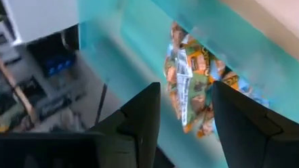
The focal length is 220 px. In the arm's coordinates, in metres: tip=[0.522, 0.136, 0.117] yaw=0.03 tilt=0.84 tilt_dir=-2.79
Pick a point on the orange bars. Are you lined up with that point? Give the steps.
Orange bars: at (194, 83)
Where the gripper would land if lowered straight down: (283, 24)
Gap right in the picture: about -0.056 m
Gap up in the picture: about -0.074 m
Picture right, in the arm's axes = (cos(yaw), sin(yaw)) = (cos(0.03), sin(0.03)) = (1.000, 0.030)
Picture up, in the arm's axes = (-sin(yaw), cos(yaw)) = (-0.030, 1.000)
Move = gap right * picture right + gap up * picture up = -0.056 * (1.000, 0.030) + (-0.074) * (-0.030, 1.000) = (-0.054, -0.076) m
Target = tip + move = (0.522, 0.136) + (-0.054, -0.076) = (0.468, 0.060) m
Distance to move = sqrt((-0.054)^2 + (-0.076)^2) = 0.093 m
Lined up (within 0.02 m)? 0.093 >= 0.02, so no
